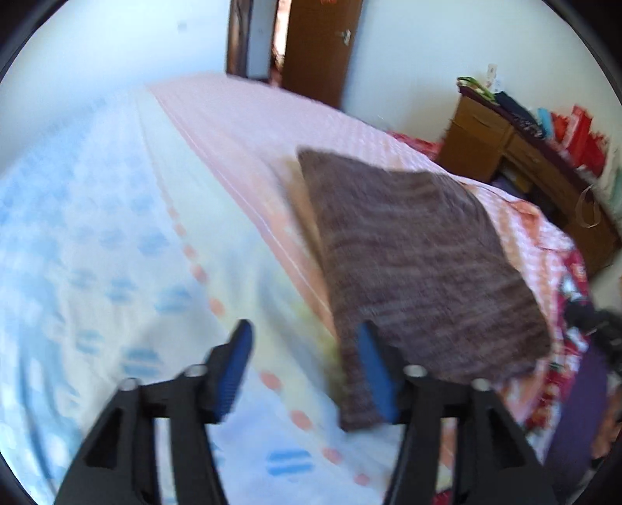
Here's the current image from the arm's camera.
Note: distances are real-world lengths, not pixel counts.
Question: Measure the straight-line distance from point (323, 440) to point (246, 424).
Answer: 5.1 centimeters.

Question: please estimate depth for point (408, 183)
Answer: 23.5 centimeters.

Question: What's the distance from my viewpoint to point (415, 228)?
Answer: 19.2 centimeters.

